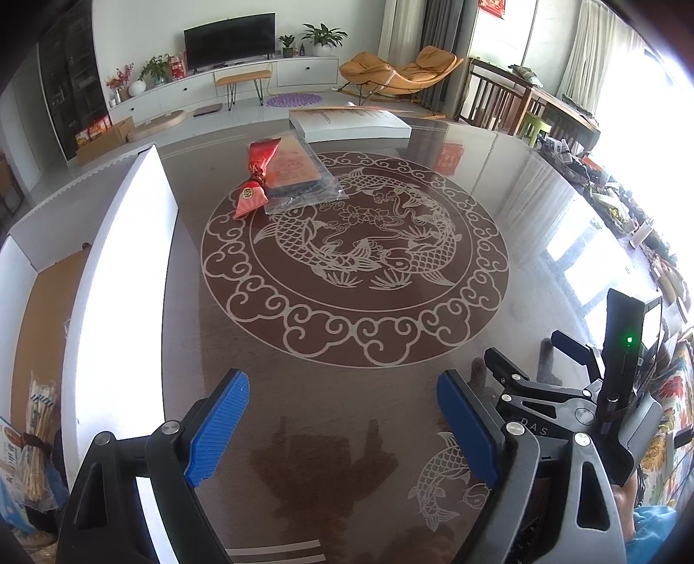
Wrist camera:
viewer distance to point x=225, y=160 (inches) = 13.9
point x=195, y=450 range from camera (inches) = 2.5
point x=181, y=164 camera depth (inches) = 13.9
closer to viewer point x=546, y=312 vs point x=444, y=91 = point x=546, y=312
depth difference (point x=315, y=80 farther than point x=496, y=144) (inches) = 57.6
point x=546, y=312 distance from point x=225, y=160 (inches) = 19.5
